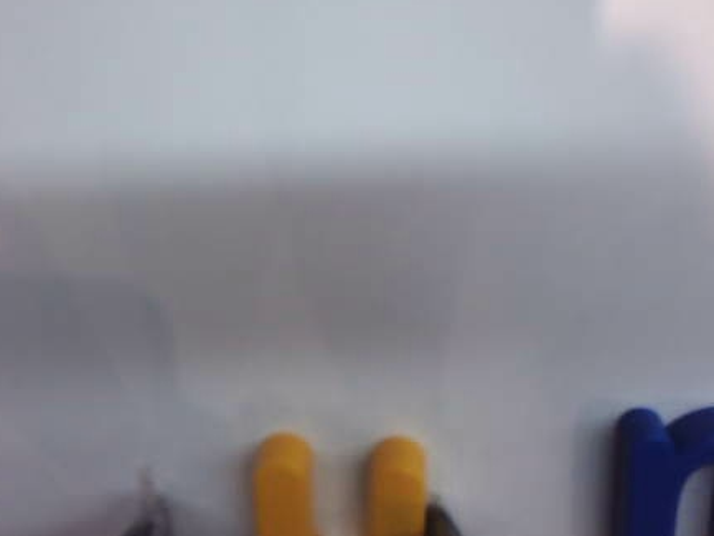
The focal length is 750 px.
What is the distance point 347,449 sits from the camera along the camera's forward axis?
0.098 metres

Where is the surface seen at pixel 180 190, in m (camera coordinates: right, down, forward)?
(-0.020, -0.009, 0.084)

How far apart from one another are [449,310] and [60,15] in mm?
53

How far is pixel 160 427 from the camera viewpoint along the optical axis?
3.87 inches

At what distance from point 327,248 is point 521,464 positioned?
38 mm

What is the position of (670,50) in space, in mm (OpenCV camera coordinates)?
(32, -22, 75)

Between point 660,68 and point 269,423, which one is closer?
point 660,68

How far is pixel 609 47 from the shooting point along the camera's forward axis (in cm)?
7.5

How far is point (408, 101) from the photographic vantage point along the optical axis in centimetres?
7.9

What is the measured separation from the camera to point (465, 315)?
0.292 feet

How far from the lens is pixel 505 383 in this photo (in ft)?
0.304

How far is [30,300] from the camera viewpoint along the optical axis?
9.2 centimetres

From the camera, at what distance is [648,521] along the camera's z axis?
9.4 cm

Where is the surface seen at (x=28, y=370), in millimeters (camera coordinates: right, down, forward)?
(-41, 13, 96)

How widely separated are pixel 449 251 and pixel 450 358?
0.014 meters

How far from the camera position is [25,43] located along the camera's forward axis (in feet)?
0.257

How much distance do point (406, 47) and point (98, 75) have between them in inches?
1.29

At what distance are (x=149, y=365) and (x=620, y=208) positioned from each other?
0.059 metres

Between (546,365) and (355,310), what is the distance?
2.4 cm
